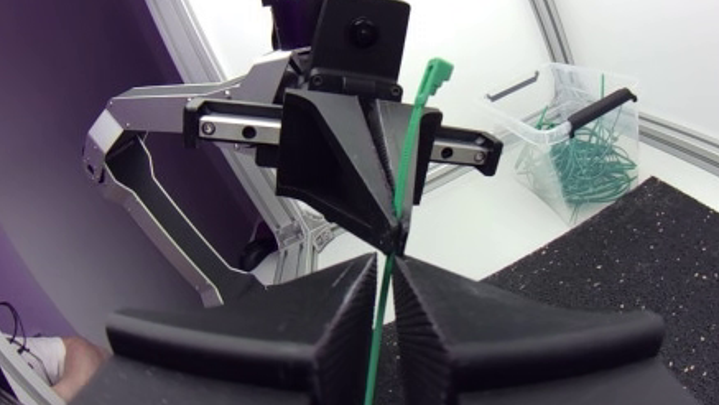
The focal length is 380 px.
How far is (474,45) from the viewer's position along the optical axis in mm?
725

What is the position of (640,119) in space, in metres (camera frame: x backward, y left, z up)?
(-0.541, -0.523, 0.142)

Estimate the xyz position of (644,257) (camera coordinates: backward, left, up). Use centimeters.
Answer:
(-35.5, -34.1, -7.8)

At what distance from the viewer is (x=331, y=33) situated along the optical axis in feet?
0.571

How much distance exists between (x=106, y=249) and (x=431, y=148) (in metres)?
1.606

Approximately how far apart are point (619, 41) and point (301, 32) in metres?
0.623

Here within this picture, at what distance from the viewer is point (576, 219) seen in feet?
1.581

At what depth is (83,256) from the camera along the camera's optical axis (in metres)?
1.194

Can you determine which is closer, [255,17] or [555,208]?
[555,208]

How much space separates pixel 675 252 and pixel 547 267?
0.174 metres

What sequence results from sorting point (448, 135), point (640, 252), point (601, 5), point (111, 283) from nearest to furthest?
1. point (448, 135)
2. point (640, 252)
3. point (601, 5)
4. point (111, 283)

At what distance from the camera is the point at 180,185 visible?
171.2 centimetres

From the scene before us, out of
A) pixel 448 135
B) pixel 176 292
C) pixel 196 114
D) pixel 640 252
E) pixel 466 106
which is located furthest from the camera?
pixel 176 292

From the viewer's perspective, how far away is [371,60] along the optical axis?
18.2 cm

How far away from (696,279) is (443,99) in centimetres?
61.5

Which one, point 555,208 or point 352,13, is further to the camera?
point 555,208

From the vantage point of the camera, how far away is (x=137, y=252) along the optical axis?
1467 mm

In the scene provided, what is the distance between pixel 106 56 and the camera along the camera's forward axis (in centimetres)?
139.1

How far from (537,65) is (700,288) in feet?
2.088

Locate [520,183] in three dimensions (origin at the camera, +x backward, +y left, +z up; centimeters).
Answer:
(-65.6, -30.1, 3.1)

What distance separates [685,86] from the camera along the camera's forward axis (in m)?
0.405

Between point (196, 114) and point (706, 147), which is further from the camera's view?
point (706, 147)

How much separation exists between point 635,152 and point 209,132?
54.4cm
